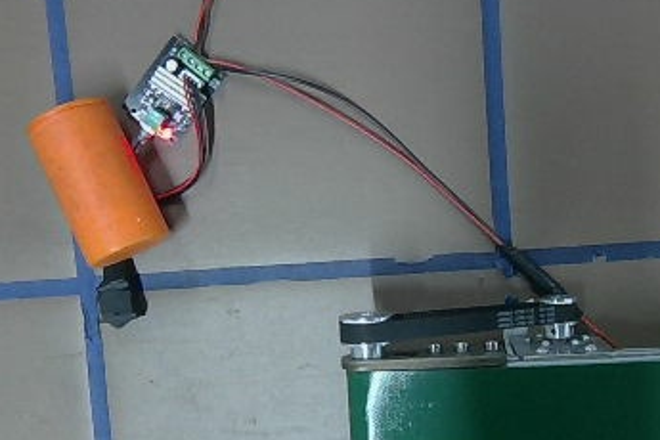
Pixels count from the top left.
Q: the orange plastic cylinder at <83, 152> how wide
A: 44mm
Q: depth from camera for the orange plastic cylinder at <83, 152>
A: 460mm
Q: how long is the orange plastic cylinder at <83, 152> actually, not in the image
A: 84mm
